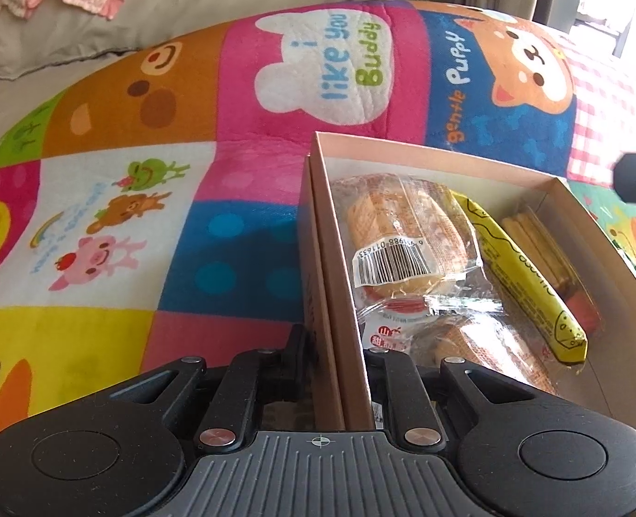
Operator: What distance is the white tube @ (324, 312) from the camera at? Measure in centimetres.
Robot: can't see any white tube
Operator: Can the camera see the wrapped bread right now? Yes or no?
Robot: yes
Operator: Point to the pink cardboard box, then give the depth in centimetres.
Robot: (616, 262), 15.7 centimeters
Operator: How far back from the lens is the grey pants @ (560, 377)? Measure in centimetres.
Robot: grey pants not found
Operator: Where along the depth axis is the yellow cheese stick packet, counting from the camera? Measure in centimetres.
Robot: 16.3 centimeters
